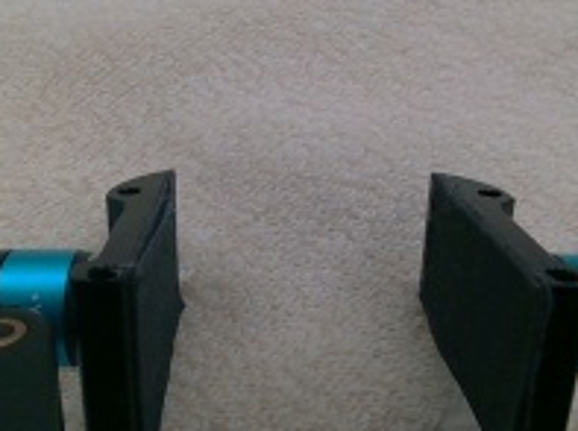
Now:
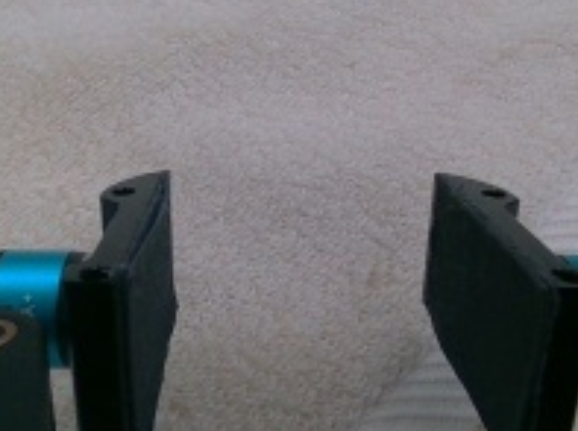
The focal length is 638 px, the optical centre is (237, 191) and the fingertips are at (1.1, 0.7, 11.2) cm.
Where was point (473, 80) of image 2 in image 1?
[537, 72]
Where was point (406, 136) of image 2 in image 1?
[465, 132]
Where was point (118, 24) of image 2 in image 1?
out of view
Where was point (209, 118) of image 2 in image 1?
[249, 106]
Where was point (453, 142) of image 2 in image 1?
[516, 140]
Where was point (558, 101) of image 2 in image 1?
out of view
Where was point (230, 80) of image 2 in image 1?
[271, 64]
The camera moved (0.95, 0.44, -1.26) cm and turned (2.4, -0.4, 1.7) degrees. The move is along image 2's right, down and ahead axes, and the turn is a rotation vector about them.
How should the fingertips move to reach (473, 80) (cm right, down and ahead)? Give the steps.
Same point in image 1: (537, 72)
Lens distortion: small
Corrected for the turn = (537, 72) rotated by (-2.4, 0.4, -1.7) degrees = (537, 90)
Parallax in x = 537 - 473 = 64 px
Pixels from centre = 537 - 237 = 300 px
Depth = (focal length × move right - pixels from centre × move ahead) / parallax = (638 × 0.95 - 300 × (-1.26)) / 64 = (606.1 - (-378)) / 64 = 984.1 / 64 = 15.4 cm
Right of the camera = (x - centre x) × depth / focal length = (473 - 237) × 15.4 / 638 = 5.7 cm
Down from the camera = (y - centre y) × depth / focal length = (80 - 191) × 15.4 / 638 = -2.7 cm
From the fingertips = (right, down, depth) - fingertips = (5.7, -2.7, 15.4) - (1.1, 0.7, 11.2) = (4.6, -3.4, 4.2) cm
Between the fingers? no
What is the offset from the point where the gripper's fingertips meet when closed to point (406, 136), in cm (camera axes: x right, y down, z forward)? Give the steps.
Same point in image 1: (465, 132)
Lens distortion: small
Corrected for the turn = (465, 132) rotated by (-2.4, 0.4, -1.7) degrees = (468, 152)
Parallax in x = 468 - 406 = 62 px
Pixels from centre = 468 - 237 = 231 px
Depth = (focal length × move right - pixels from centre × move ahead) / parallax = (638 × 0.95 - 231 × (-1.26)) / 62 = (606.1 - (-291.06)) / 62 = 897.16 / 62 = 14.5 cm
Right of the camera = (x - centre x) × depth / focal length = (406 - 237) × 14.5 / 638 = 3.8 cm
Down from the camera = (y - centre y) × depth / focal length = (136 - 191) × 14.5 / 638 = -1.2 cm
From the fingertips = (right, down, depth) - fingertips = (3.8, -1.2, 14.5) - (1.1, 0.7, 11.2) = (2.7, -1.9, 3.3) cm
Between the fingers? no
